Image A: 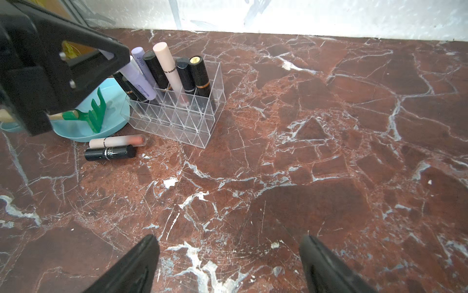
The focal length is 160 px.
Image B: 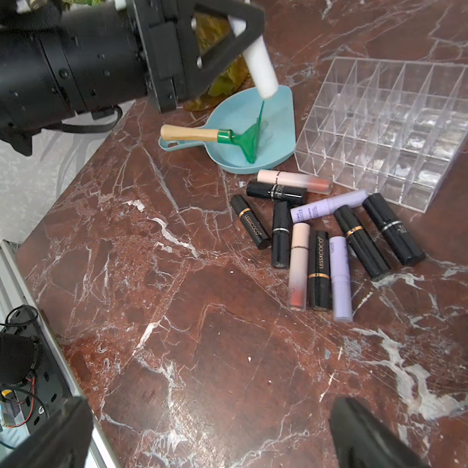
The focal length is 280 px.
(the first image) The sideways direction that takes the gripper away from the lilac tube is right.
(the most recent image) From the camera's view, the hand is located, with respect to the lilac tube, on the left.
